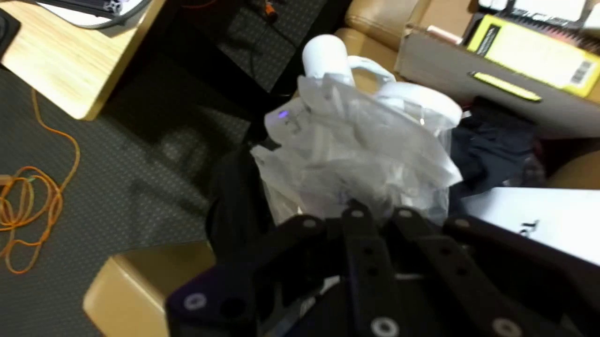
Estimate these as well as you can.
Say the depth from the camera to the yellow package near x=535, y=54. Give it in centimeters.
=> 59.4 cm from the camera.
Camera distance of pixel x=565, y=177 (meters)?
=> Somewhere near 0.524 m.
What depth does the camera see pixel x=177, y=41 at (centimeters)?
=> Roughly 65.5 cm.
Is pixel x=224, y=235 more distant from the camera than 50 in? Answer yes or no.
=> no
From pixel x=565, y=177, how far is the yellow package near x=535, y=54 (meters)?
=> I'd say 0.223 m.
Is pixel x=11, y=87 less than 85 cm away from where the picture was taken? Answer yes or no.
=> no
